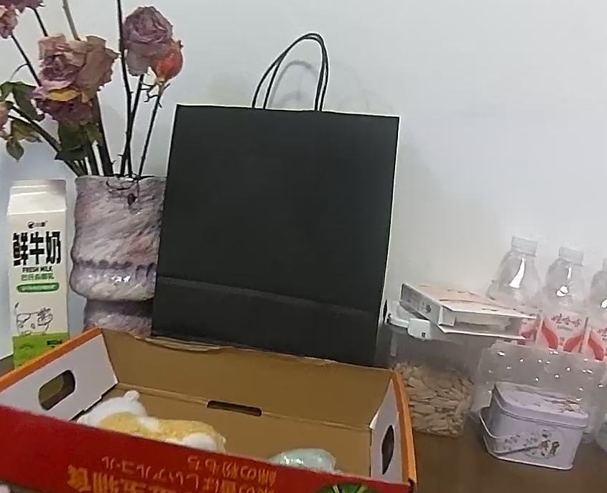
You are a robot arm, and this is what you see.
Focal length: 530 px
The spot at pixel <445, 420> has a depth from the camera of 54.0 cm.
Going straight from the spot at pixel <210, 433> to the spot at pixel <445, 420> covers 28.4 cm.
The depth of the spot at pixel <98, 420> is 37.6 cm.
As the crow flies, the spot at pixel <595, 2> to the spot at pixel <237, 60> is 47.9 cm.
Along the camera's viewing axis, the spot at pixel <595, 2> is 56.9 cm out.
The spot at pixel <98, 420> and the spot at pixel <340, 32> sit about 52.9 cm from each other.
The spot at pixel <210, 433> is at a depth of 37.3 cm.
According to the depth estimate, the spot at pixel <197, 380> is 54.7 cm from the camera.
